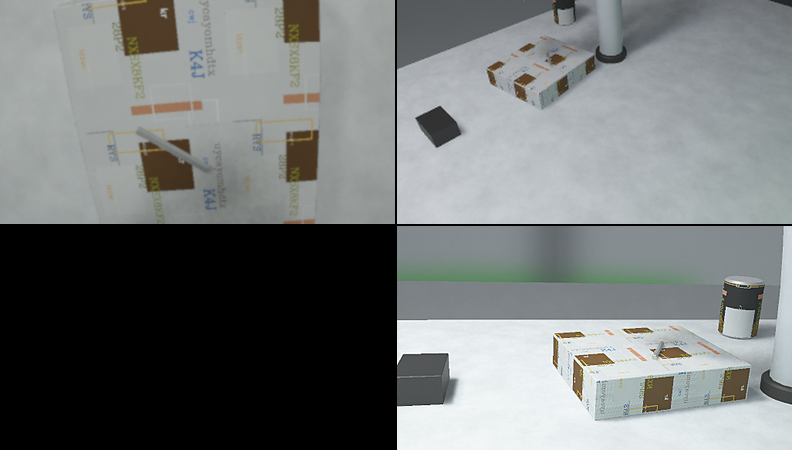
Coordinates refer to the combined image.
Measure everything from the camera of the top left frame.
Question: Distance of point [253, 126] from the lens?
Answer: Approximately 32 cm.

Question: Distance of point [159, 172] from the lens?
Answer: Approximately 34 cm.

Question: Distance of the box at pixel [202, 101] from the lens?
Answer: Approximately 31 cm.

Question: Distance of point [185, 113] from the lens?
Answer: Approximately 32 cm.

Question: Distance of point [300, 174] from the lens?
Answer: Approximately 33 cm.

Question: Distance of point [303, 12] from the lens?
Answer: Approximately 29 cm.

